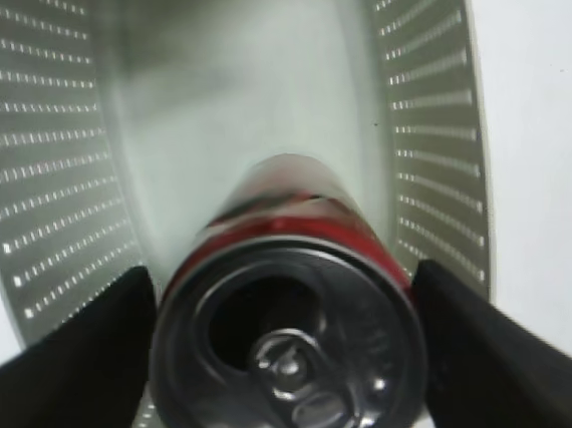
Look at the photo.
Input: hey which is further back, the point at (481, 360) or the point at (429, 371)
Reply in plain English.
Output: The point at (429, 371) is more distant.
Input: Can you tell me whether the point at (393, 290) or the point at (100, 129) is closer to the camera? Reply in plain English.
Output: The point at (393, 290) is closest.
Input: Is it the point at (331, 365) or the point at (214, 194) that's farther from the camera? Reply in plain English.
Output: The point at (214, 194) is further.
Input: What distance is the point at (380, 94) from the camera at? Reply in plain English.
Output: Approximately 29.1 centimetres.
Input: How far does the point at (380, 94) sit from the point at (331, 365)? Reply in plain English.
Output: Close to 22.5 centimetres.
